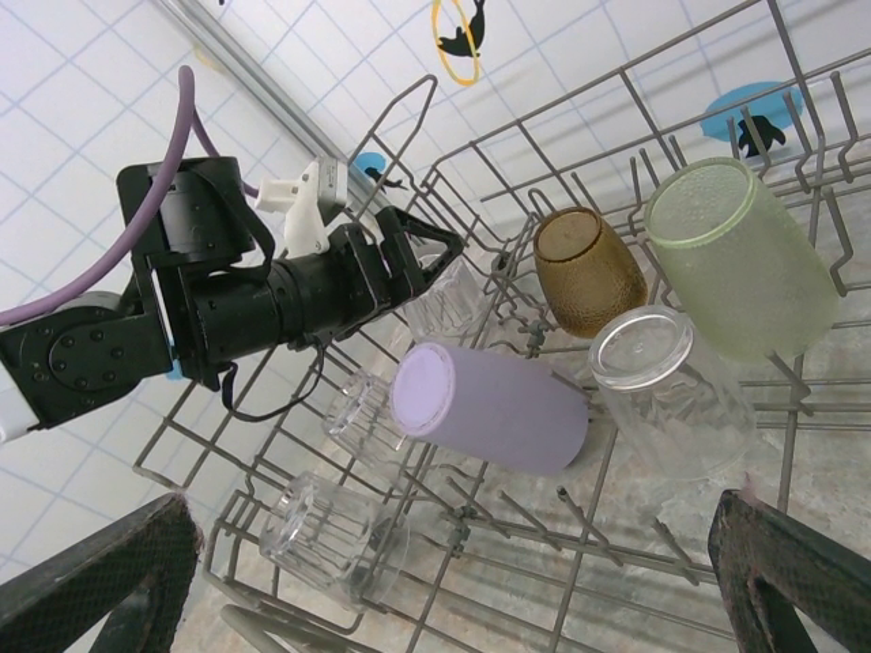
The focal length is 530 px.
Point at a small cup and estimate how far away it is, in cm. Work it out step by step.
Position in the image: (591, 278)
Edge pixels: (544, 294), (623, 243)
Size in the image = √((623 − 544)² + (294 − 243)²) = 94 px
Actual size ≈ 6.4 cm
Distance = focal length × actual size ÷ size in the image = 530 × 6.4 ÷ 94 = 36.1 cm
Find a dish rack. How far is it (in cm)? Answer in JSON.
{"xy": [504, 533], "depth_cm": 41.6}
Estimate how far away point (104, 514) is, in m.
0.661
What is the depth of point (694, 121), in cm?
53.7
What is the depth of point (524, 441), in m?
0.353
